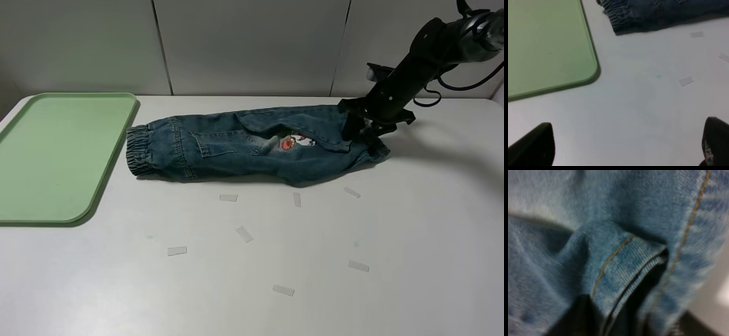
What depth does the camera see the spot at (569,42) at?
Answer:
43.4 centimetres from the camera.
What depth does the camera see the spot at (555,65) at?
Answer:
40.4 centimetres from the camera.
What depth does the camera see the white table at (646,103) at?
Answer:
37.7 centimetres from the camera.
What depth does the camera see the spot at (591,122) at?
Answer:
35.6 centimetres from the camera.
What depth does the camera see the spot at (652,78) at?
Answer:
40.4 centimetres from the camera.
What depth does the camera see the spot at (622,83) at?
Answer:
39.8 centimetres from the camera.
